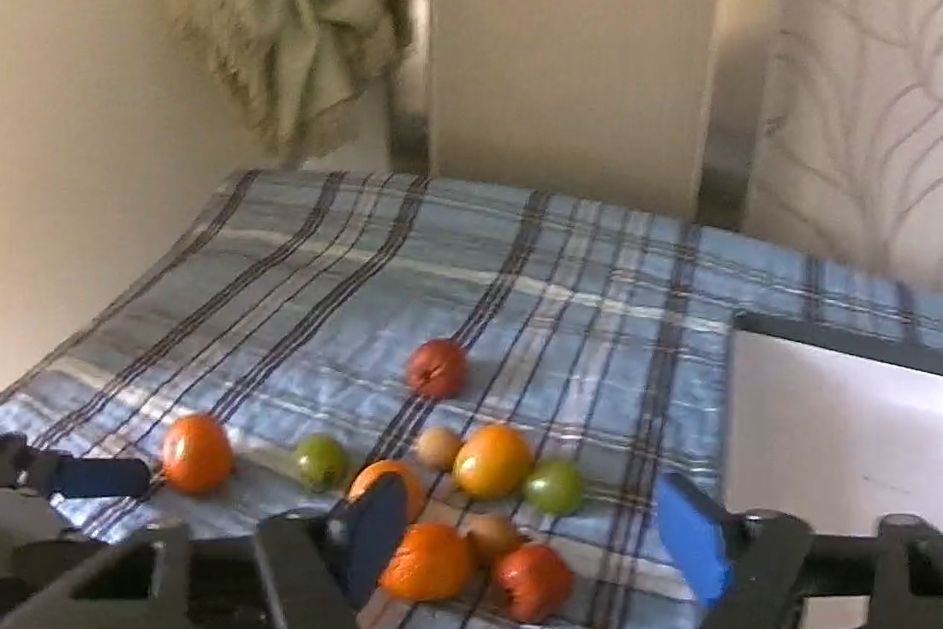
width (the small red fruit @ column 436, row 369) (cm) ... 3
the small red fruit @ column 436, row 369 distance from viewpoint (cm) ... 34
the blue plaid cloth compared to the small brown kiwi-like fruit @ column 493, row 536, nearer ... small brown kiwi-like fruit
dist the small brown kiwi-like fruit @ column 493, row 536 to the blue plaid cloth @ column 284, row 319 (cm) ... 25
